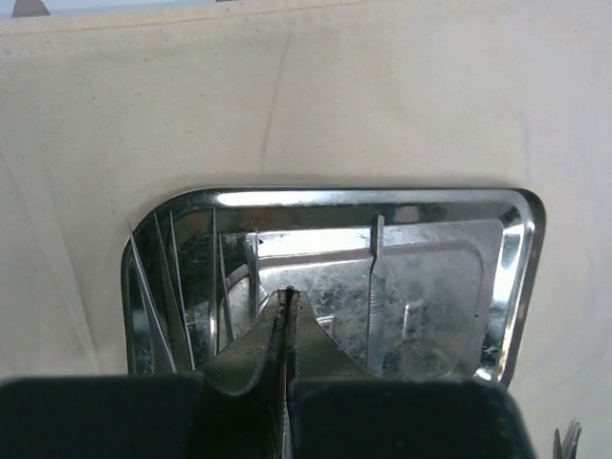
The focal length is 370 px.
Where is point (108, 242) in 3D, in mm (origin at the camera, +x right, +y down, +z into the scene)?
(-79, 4, 144)

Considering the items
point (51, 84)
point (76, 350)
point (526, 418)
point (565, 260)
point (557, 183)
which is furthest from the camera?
point (526, 418)

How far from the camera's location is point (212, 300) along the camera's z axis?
16.6 centimetres

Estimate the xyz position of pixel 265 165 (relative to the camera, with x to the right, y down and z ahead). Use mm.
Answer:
(-20, -29, 163)

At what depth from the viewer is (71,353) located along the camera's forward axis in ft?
0.48

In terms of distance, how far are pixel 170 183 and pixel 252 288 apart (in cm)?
6.0

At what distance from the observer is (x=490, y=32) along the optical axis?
0.649ft

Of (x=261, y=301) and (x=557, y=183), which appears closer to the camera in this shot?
(x=261, y=301)

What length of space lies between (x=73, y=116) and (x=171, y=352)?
3.99 inches

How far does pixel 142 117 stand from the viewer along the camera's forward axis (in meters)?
0.14

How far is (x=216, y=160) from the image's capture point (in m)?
0.15

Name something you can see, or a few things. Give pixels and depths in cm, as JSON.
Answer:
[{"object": "tray", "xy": [525, 277], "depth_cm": 25.6}]

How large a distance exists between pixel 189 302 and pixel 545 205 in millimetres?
235

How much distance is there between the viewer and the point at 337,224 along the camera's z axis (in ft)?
0.60

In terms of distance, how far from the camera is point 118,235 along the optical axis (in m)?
0.14

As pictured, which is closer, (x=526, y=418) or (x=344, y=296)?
(x=344, y=296)

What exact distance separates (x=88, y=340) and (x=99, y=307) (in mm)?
15

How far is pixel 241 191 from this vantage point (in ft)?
0.52
